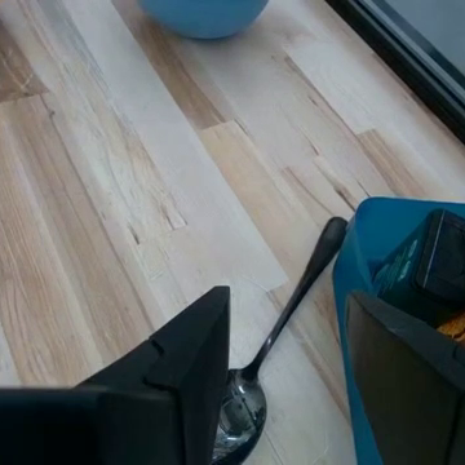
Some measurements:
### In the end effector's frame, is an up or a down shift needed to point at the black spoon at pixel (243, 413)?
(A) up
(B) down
B

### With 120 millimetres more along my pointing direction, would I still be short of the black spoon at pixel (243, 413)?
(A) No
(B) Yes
A

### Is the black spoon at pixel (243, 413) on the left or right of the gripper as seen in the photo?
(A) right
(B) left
B

